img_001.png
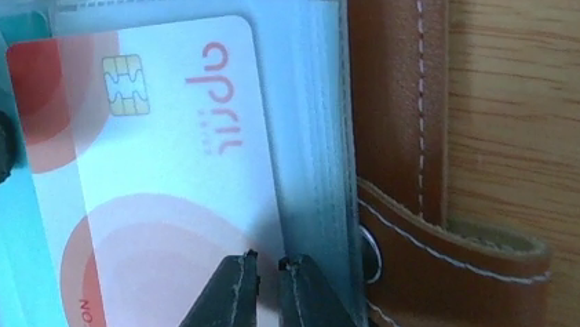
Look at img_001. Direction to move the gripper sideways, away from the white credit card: right.
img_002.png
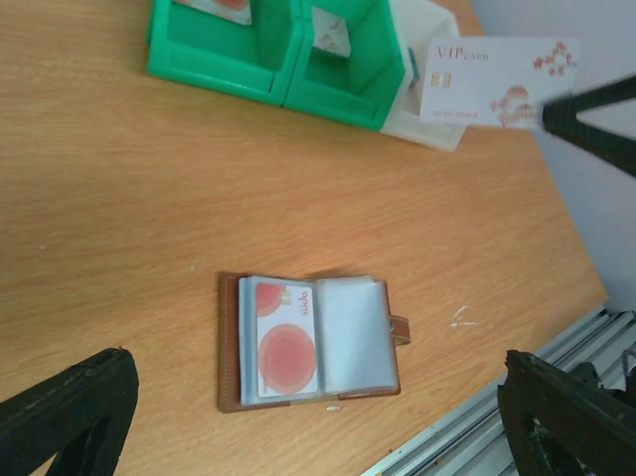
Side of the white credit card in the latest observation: right.
